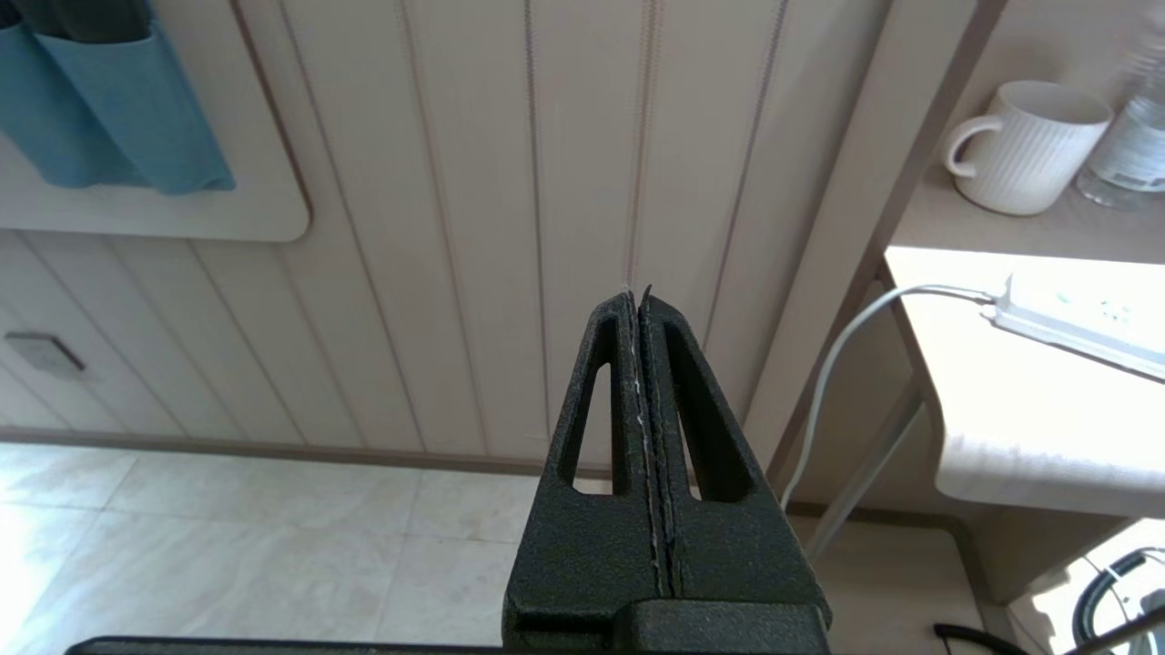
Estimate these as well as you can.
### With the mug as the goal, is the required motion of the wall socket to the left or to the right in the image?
Right.

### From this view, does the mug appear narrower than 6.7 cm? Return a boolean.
False

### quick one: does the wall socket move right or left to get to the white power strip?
Right.

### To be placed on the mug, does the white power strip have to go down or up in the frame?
Up.

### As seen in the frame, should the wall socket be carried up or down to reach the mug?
Up.

